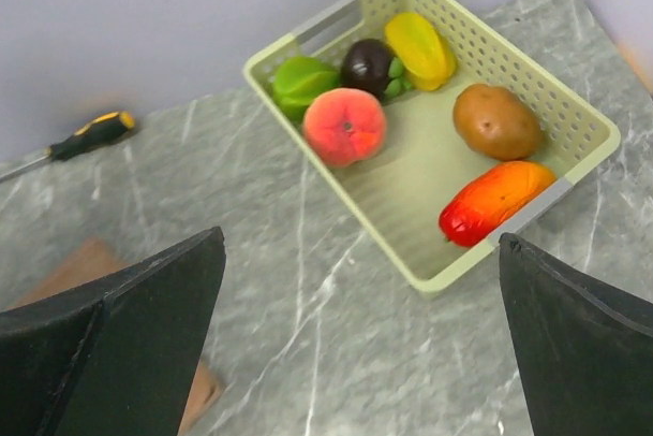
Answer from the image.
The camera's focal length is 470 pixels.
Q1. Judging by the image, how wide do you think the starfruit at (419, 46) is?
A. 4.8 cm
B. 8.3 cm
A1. A.

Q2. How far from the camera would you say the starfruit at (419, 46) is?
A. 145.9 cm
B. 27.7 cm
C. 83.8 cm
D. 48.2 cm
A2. D.

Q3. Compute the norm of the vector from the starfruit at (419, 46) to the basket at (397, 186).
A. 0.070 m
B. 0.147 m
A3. B.

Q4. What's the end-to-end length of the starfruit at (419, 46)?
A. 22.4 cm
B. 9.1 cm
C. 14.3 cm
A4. B.

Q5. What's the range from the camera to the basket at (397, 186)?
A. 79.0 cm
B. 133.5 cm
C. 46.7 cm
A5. C.

